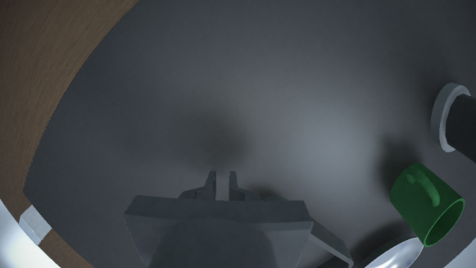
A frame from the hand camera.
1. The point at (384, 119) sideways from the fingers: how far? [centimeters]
17 cm right
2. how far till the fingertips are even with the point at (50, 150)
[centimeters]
approx. 3 cm
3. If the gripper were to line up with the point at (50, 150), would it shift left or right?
left
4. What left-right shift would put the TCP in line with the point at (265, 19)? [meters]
0.04 m right
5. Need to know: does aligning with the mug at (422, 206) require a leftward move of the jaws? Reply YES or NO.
NO
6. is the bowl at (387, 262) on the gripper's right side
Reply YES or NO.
YES
